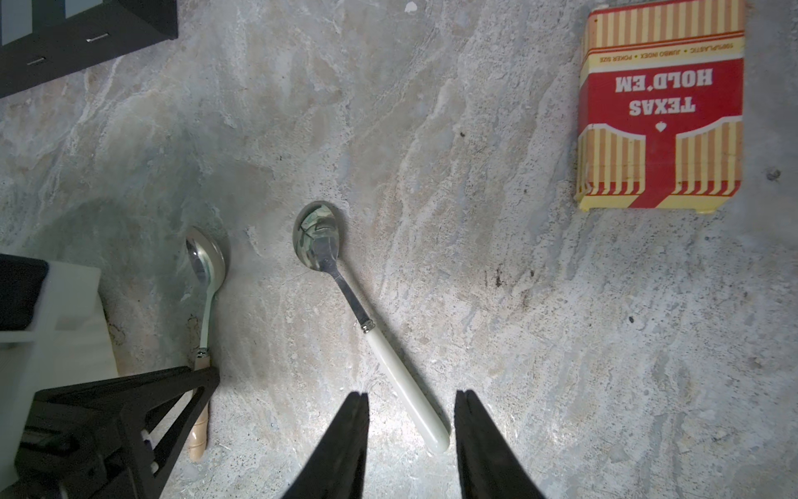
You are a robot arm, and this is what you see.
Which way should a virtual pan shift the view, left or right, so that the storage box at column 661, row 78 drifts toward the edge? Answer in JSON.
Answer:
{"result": "left"}
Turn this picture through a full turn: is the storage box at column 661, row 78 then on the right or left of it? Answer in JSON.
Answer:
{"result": "right"}
